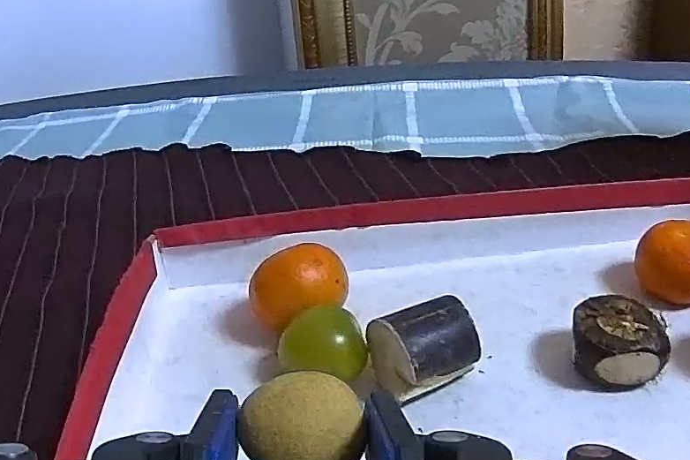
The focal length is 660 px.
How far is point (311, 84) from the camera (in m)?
0.635
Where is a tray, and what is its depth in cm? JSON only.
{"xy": [520, 255], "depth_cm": 32.8}
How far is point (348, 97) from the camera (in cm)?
56.7
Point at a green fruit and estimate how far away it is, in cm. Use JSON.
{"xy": [324, 339], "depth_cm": 25.0}
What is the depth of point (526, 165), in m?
0.419
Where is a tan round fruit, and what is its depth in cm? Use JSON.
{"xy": [299, 426], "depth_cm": 13.8}
